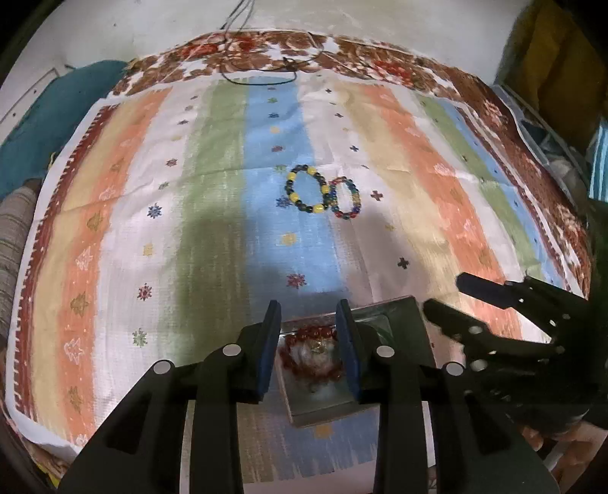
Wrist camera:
<question>Please report the distance between the lens and pixel 266,86.
(1) 119.6 cm (2) 29.5 cm (3) 75.0 cm (4) 47.0 cm</question>
<answer>(4)</answer>
<question>Depth estimate for pixel 273,179, please.
(1) 63.2 cm (2) 33.3 cm (3) 17.6 cm (4) 9.3 cm</question>
<answer>(2)</answer>
<question>depth check: pixel 120,156 vs pixel 244,91, which is farther
(1) pixel 120,156 (2) pixel 244,91</question>
<answer>(2)</answer>
<question>Compare the depth of pixel 455,130 and pixel 349,160. Which is farther?
(1) pixel 455,130 (2) pixel 349,160</question>
<answer>(1)</answer>
<question>Checking: how far is pixel 414,218 from my camera right now?
(1) 69.8 cm (2) 33.3 cm (3) 146.2 cm</question>
<answer>(2)</answer>
<question>How far is pixel 266,86 located from pixel 273,179?
(1) 54.1 cm (2) 33.6 cm</question>
<answer>(2)</answer>
<question>how far is pixel 244,91 from pixel 414,218 in real life
(1) 101.9 cm (2) 47.4 cm</question>
<answer>(2)</answer>
